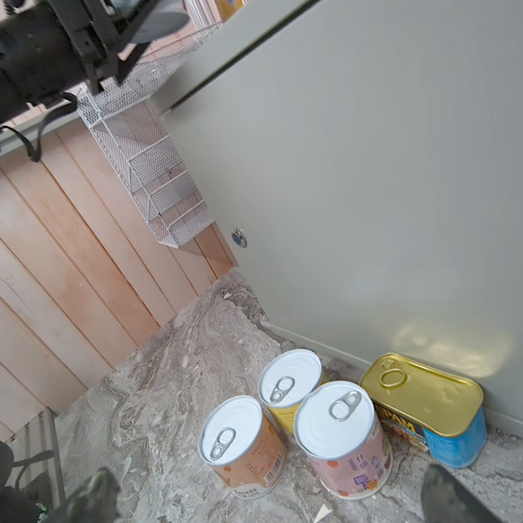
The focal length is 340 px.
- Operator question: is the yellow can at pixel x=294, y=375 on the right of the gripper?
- yes
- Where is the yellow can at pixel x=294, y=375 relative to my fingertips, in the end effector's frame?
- 3.4 cm right, 15.6 cm down, 22.9 cm forward
